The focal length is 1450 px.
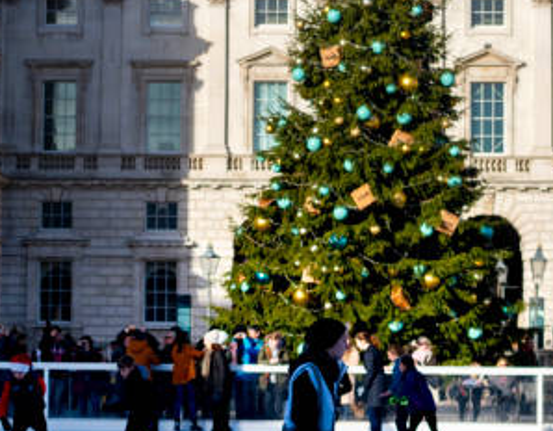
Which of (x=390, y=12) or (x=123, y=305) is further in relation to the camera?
(x=123, y=305)

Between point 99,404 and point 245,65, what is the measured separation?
27478mm

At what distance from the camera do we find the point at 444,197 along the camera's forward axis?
1093 inches

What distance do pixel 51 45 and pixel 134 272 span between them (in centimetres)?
868

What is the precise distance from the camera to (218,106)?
51.7 metres

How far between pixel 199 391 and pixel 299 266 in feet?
11.4

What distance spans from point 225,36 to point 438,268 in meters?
26.3

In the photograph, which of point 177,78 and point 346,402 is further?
point 177,78

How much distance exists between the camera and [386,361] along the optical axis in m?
24.6

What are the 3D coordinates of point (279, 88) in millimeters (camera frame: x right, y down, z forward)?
(104, -4542, 52034)

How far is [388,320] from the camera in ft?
89.3

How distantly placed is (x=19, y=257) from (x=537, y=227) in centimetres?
1823

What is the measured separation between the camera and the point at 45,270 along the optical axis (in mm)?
51825

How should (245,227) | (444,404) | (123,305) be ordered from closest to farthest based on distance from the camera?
(444,404), (245,227), (123,305)

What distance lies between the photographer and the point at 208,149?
51.5 meters

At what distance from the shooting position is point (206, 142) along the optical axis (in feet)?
169

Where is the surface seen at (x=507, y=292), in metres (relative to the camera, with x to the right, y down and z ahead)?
(8.18, 2.73, 51.12)

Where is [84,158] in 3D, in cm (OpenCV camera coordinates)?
(-680, -200, 5185)

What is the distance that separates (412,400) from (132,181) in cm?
3289

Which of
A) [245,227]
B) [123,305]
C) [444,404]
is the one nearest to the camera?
[444,404]

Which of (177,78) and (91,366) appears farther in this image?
(177,78)

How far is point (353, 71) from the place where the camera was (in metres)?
28.2

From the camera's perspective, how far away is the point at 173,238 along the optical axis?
51233mm
